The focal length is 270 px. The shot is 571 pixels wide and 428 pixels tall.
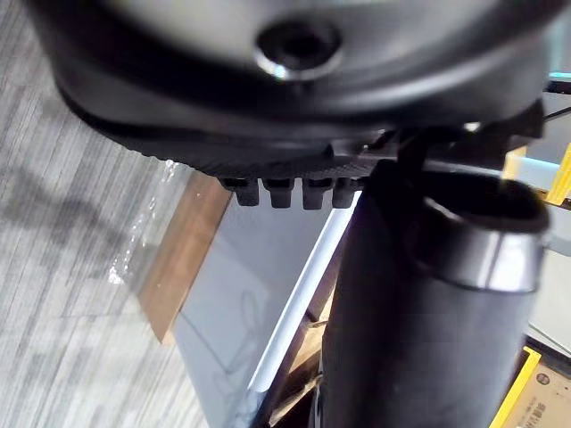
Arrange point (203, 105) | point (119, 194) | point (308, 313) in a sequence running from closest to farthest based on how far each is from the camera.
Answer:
1. point (203, 105)
2. point (308, 313)
3. point (119, 194)

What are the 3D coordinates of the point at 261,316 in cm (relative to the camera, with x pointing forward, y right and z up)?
(50.3, -6.8, -16.7)

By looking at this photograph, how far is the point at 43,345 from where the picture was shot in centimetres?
71.8

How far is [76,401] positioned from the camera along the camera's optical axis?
0.85m

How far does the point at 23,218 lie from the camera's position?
0.58 metres

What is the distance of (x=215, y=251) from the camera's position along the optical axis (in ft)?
2.27

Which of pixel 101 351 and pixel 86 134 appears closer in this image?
pixel 86 134

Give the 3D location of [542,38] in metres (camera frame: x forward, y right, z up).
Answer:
(0.038, 0.036, 0.028)

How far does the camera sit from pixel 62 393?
804 mm

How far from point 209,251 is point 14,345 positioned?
21.80 inches

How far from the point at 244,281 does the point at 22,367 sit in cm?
70.1

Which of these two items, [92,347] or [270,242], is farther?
[92,347]

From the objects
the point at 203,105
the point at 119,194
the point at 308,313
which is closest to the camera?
the point at 203,105

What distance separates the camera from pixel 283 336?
460mm

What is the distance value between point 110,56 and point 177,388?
143.7cm

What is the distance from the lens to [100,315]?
0.79m

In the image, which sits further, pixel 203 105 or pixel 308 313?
pixel 308 313

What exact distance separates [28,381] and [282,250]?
858 millimetres

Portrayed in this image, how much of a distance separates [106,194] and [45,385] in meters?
0.61

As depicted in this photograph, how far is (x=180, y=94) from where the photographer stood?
0.150 ft

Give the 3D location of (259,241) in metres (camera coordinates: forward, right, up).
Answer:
(0.552, -0.081, -0.028)

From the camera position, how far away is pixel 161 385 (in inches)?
43.08
